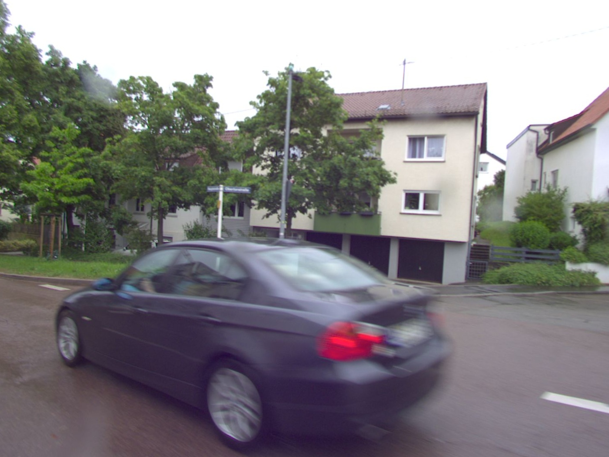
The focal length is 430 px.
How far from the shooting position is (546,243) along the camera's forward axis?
69.2ft

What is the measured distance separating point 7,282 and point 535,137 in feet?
98.2

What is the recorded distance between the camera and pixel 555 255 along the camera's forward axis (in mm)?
21393

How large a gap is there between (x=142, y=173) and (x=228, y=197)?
13.1ft

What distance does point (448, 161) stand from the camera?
21948mm

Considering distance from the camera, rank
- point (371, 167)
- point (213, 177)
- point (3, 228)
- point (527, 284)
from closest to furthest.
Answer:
point (371, 167) < point (213, 177) < point (527, 284) < point (3, 228)

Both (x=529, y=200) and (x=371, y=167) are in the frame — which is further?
(x=529, y=200)

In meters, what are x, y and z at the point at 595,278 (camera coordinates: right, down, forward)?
(12.61, 2.10, 19.49)

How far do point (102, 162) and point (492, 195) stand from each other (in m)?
31.8

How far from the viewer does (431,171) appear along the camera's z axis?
73.0 feet

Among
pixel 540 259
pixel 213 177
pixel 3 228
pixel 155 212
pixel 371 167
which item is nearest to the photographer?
pixel 371 167

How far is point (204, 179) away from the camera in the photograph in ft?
60.4

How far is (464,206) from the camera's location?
21.7m

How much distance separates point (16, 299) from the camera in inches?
341

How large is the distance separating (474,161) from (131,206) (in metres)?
22.4

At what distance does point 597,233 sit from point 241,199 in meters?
15.9

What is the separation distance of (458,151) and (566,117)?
9.90 metres

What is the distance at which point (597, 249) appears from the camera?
1966 cm

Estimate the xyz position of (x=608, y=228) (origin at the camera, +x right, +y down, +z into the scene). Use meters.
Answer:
(14.24, 0.01, 21.11)

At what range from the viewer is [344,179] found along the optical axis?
15545 millimetres

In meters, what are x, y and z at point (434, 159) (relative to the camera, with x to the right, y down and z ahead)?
(6.55, -3.41, 22.29)

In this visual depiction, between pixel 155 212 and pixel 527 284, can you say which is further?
pixel 527 284

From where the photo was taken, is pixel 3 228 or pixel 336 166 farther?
pixel 3 228
